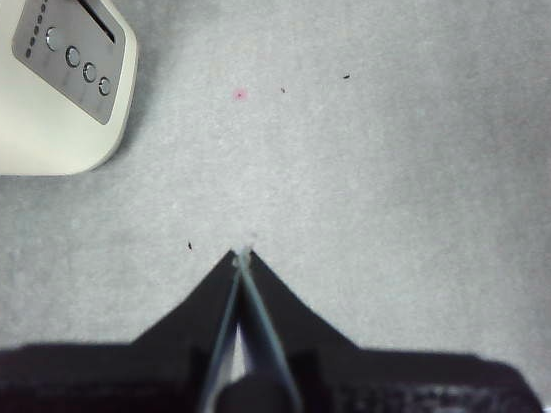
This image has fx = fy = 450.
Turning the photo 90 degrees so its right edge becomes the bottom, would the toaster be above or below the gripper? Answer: above
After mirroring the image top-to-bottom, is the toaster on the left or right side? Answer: left
